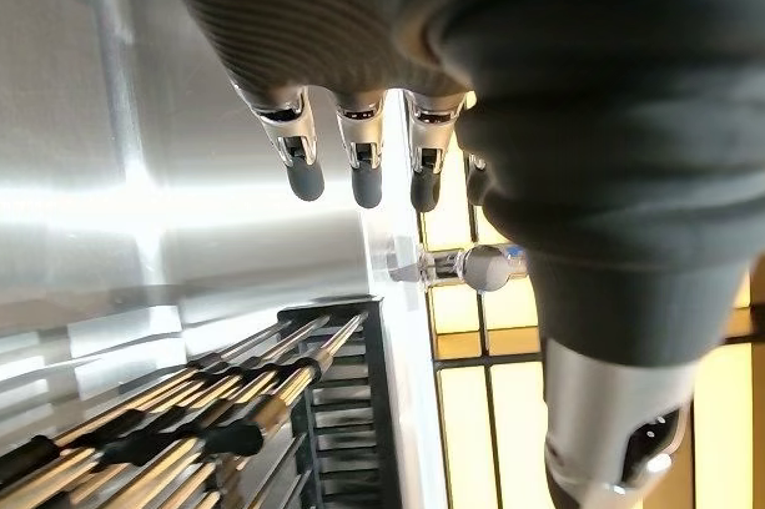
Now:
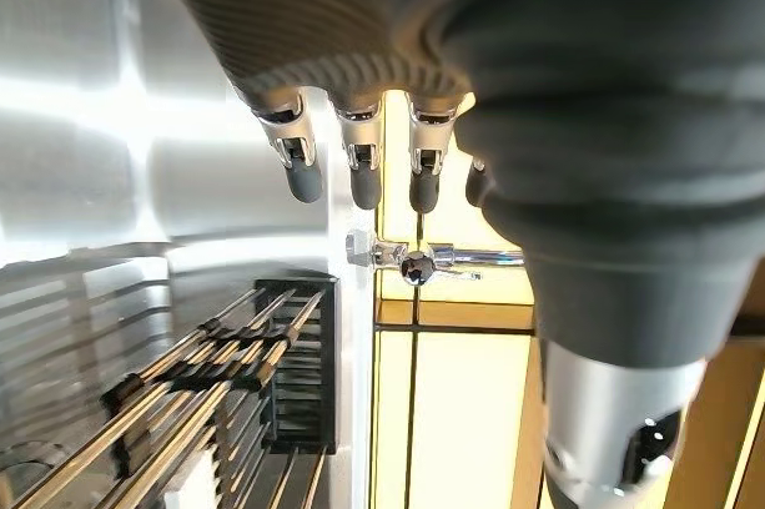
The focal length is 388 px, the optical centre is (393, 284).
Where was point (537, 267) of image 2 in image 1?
on the gripper
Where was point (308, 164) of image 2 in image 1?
on the gripper
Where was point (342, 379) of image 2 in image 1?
[404, 437]
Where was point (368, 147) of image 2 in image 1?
on the gripper
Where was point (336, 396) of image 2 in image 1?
[399, 460]
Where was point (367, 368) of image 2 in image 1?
[435, 420]
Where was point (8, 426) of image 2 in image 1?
out of view
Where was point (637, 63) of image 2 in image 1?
on the gripper
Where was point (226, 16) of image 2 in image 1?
on the gripper
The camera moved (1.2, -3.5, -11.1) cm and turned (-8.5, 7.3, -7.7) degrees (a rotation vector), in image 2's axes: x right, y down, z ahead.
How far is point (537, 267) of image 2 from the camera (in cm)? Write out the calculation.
Match in image 1: it moves with the camera, so can't triangulate
Depth by eye: about 6.5 cm
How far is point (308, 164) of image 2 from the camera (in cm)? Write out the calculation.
Match in image 1: it moves with the camera, so can't triangulate
Depth by eye: about 16.0 cm
